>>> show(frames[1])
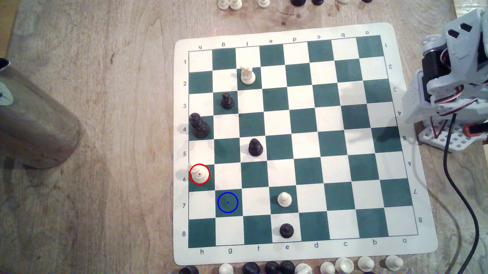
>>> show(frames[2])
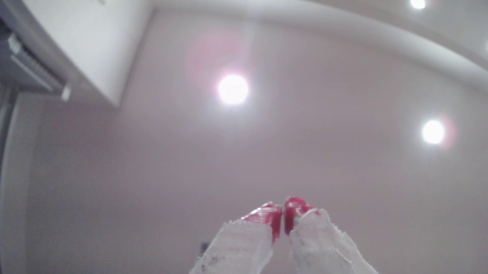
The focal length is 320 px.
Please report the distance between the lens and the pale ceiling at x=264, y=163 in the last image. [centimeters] Roughly 97.7 cm.
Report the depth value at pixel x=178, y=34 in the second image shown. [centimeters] Roughly 103.4 cm.
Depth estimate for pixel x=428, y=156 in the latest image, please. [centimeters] Roughly 104.0 cm.
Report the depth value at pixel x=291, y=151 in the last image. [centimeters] Roughly 99.1 cm.
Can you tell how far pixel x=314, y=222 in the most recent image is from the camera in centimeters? Roughly 9.6 cm.
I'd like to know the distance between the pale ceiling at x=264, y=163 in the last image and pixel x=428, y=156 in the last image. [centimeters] Roughly 64.0 cm.
